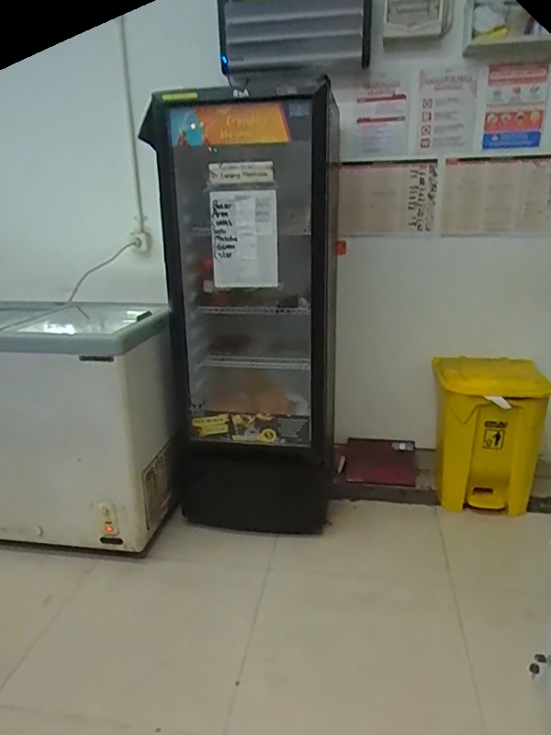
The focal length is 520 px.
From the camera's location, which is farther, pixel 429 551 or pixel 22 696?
pixel 429 551

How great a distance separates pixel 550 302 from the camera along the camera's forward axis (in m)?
2.183

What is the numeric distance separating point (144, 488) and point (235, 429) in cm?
37.6

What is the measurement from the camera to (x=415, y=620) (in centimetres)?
153.4

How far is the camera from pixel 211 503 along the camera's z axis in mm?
2035

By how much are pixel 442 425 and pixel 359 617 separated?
2.634 feet

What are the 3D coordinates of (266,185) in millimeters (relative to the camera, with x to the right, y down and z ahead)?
(-26, -548, 1558)

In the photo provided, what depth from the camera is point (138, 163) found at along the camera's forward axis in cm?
196.9

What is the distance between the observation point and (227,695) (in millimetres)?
1323

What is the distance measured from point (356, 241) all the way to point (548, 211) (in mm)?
737

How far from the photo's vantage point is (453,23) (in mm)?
1744

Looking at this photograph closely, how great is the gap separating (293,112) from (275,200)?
9.75 inches

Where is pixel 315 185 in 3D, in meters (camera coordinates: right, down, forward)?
(0.119, -0.542, 1.542)

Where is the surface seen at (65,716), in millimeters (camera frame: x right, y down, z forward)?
(-511, 848, 1261)

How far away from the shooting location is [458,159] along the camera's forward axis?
196.1 cm

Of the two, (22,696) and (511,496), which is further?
(511,496)

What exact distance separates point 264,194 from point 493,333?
1281 millimetres

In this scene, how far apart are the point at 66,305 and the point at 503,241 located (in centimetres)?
175.5

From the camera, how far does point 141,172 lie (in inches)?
77.88

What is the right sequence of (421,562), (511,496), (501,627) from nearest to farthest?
1. (501,627)
2. (421,562)
3. (511,496)

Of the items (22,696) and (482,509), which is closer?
(22,696)

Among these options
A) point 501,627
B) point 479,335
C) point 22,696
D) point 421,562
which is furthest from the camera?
point 479,335

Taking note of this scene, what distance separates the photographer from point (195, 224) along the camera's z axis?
1.737 m
